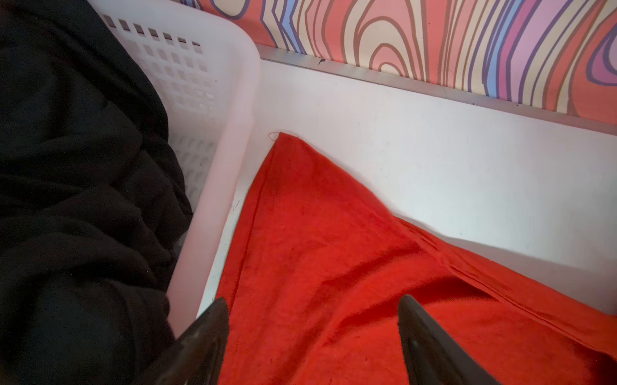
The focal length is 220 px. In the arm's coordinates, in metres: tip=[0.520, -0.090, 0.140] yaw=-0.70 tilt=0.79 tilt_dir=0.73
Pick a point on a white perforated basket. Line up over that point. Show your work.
White perforated basket: at (196, 55)
Going straight down, the gripper lands at: (289, 286)
Error right in the image: about -0.081 m
Error up in the image: about 0.161 m
Image right, in the arm's axes = (cos(yaw), sin(yaw)) = (cos(-0.70), sin(-0.70)) = (0.765, -0.644)
Image up, in the arm's axes = (-sin(yaw), cos(yaw)) = (0.644, 0.765)
Move = error right * image right + error up * image up = -0.081 * (0.765, -0.644) + 0.161 * (0.644, 0.765) = (0.042, 0.175) m
Goal = tip + move = (0.520, -0.090) + (0.042, 0.175) = (0.562, 0.085) m
Distance to move = sqrt(0.042^2 + 0.175^2) = 0.180 m
Lined up to begin with (within 0.02 m)? 0.180 >= 0.02, so no
